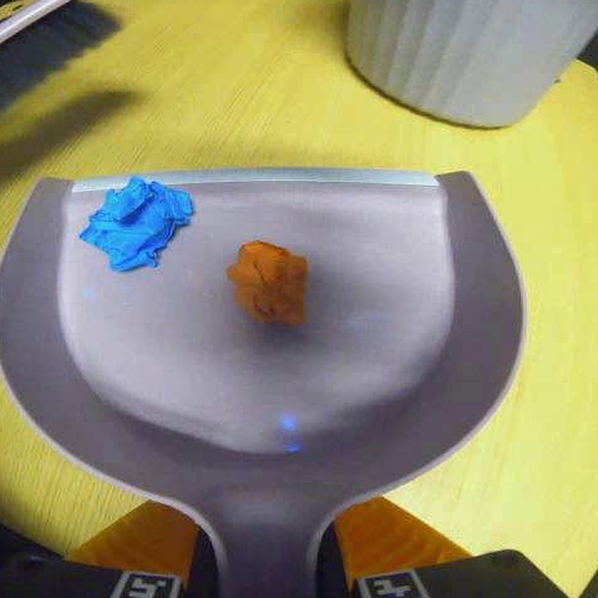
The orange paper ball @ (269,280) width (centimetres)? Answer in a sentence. The orange paper ball @ (269,280) has a width of 3 centimetres.
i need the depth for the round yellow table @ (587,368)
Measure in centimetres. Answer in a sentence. Along the camera's viewing axis, the round yellow table @ (587,368) is 20 centimetres out.
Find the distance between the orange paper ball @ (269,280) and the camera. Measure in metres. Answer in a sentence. The orange paper ball @ (269,280) appears at a camera distance of 0.17 metres.
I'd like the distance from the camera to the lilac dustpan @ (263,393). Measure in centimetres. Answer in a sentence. The camera is separated from the lilac dustpan @ (263,393) by 16 centimetres.
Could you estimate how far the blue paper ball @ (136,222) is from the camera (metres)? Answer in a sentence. From the viewpoint of this photo, the blue paper ball @ (136,222) is 0.17 metres away.
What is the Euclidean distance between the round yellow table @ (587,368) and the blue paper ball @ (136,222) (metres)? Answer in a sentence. Measured in 3D, the distance from the round yellow table @ (587,368) to the blue paper ball @ (136,222) is 0.29 metres.
